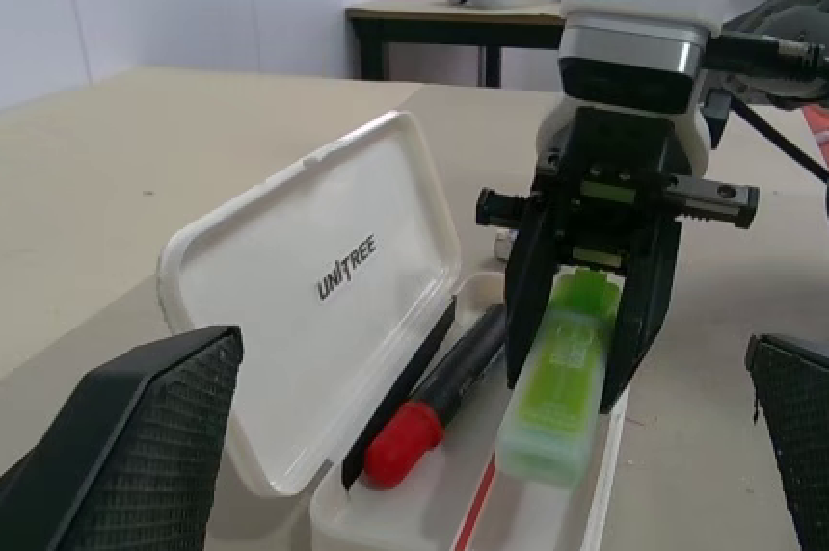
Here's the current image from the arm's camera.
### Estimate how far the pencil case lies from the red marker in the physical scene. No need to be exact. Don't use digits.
Seven centimetres

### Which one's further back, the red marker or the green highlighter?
The red marker

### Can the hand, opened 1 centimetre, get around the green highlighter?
No

